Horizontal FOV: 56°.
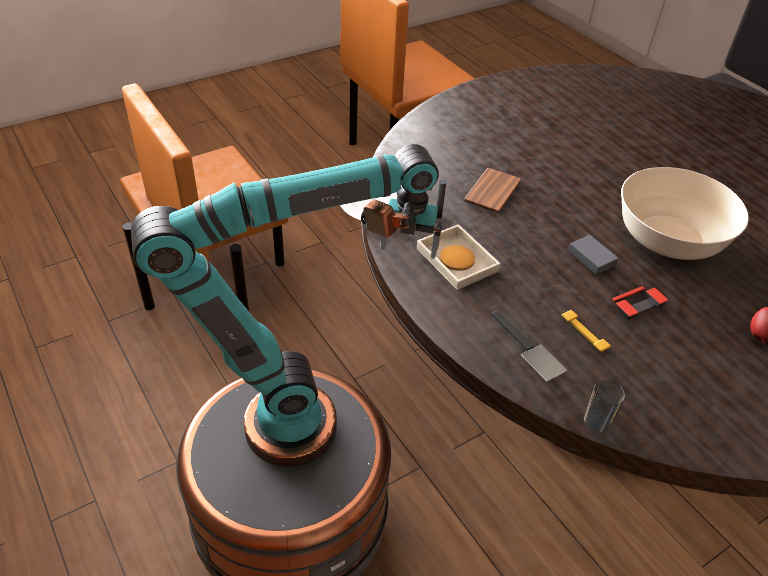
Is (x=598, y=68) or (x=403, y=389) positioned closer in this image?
(x=403, y=389)

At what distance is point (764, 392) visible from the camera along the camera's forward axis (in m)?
1.792

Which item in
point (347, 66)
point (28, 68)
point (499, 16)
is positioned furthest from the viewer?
point (499, 16)

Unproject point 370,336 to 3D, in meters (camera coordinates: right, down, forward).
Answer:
(-0.054, 0.195, 2.917)

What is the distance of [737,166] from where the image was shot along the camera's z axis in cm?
249.8

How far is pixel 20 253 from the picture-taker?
3173mm

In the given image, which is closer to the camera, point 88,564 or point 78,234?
point 88,564

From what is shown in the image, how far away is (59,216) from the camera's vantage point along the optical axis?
11.030ft

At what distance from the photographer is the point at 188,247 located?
4.774 ft

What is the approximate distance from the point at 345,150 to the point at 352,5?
2.623ft

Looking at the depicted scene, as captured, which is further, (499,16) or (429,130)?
(499,16)

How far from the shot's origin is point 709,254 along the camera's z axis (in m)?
2.053

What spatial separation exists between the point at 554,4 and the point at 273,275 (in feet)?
10.548

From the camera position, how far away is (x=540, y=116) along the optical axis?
2.676 metres

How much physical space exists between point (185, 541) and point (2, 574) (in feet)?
1.755

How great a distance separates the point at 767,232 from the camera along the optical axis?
224.5 centimetres

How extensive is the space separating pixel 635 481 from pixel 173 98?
10.406ft

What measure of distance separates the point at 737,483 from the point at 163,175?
183.7cm

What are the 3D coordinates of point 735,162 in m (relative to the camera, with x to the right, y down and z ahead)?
(1.219, -0.435, 2.515)

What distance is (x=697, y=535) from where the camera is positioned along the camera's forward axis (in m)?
2.362

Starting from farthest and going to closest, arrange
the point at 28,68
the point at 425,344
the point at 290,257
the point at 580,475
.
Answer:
1. the point at 28,68
2. the point at 290,257
3. the point at 580,475
4. the point at 425,344

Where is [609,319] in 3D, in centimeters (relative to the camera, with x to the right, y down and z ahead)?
(60.6, 8.5, 194.8)

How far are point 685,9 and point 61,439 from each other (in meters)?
3.990
